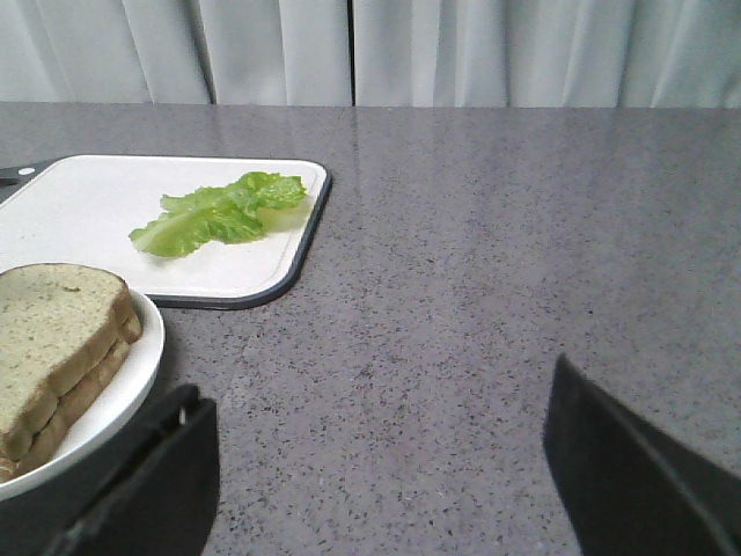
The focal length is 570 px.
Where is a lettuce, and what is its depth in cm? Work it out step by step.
Position in the image: (221, 213)
Edges: (131, 239), (306, 191)
Apparent size = √((306 - 131)² + (239 - 191)²) = 181 px
Actual size ≈ 14.9 cm
Depth = focal length · actual size / apparent size = 570 · 14.9 / 181 = 46.9 cm
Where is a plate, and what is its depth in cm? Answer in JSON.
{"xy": [133, 375], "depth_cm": 35.7}
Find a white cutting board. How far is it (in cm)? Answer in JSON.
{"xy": [94, 209], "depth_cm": 53.7}
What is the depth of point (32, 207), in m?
0.54
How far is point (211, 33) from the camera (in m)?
0.72
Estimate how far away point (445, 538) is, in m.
0.27
